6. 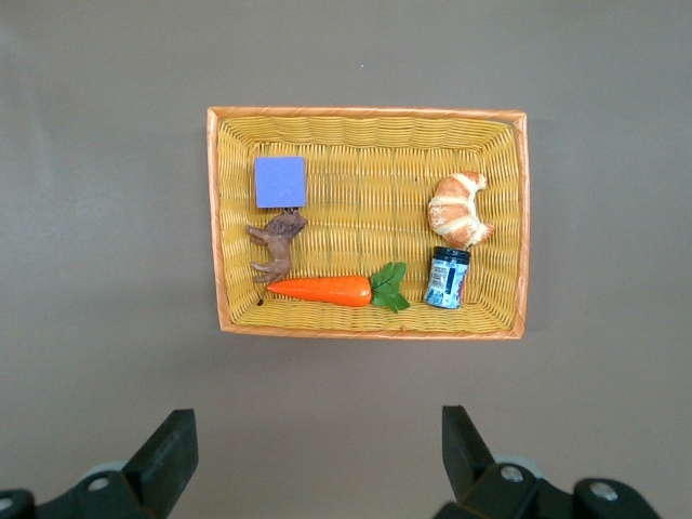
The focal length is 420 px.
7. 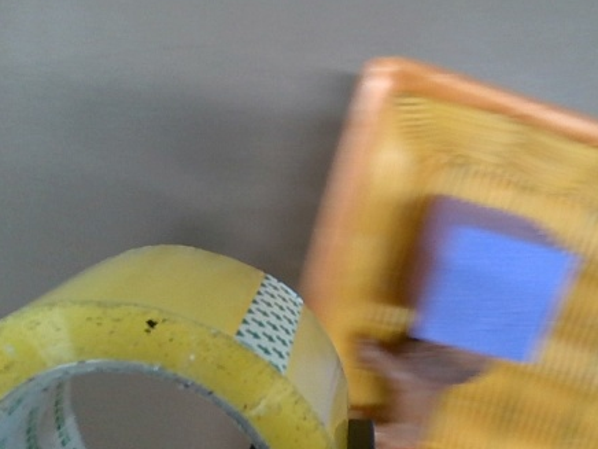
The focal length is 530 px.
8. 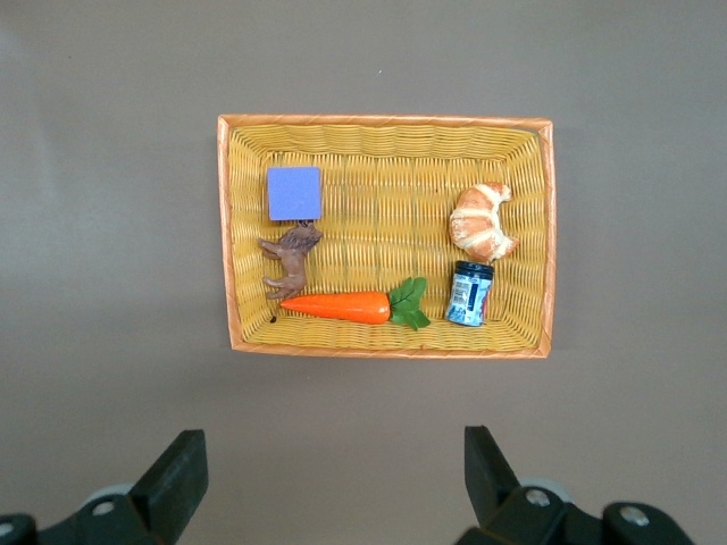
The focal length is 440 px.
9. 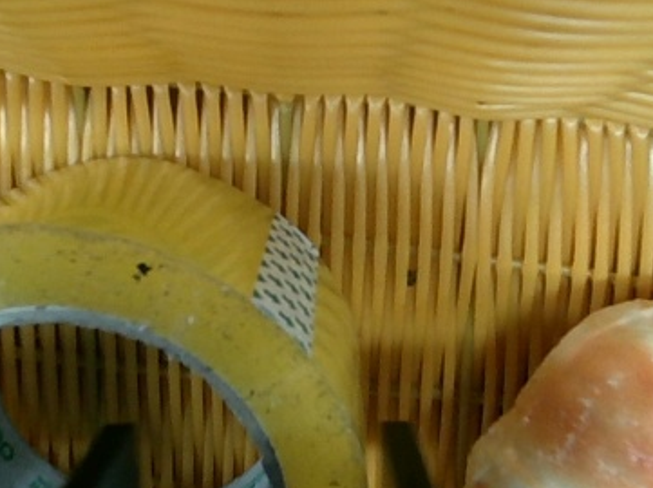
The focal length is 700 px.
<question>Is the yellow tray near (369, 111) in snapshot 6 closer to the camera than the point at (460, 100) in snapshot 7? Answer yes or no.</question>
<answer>no</answer>
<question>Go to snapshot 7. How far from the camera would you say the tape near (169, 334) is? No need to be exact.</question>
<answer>11 cm</answer>
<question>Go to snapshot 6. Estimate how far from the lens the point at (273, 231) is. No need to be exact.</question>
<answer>56 cm</answer>
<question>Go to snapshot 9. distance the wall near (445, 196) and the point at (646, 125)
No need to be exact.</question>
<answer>5 cm</answer>
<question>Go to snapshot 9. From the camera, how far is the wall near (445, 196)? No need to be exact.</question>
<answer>16 cm</answer>
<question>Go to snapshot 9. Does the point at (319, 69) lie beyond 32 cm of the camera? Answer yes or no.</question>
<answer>no</answer>
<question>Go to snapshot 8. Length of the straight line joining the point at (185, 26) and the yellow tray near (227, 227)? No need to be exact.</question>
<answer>28 cm</answer>
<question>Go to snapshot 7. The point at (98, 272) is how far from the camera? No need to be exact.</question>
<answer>13 cm</answer>
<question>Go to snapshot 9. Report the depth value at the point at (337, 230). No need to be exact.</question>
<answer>16 cm</answer>
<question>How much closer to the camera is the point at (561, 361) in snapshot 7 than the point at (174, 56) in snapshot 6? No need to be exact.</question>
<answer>26 cm</answer>
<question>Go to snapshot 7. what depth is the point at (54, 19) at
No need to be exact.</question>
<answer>32 cm</answer>
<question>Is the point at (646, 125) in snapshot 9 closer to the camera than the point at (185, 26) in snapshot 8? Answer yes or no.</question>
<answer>yes</answer>
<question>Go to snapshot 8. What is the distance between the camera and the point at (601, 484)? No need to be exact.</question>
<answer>61 cm</answer>
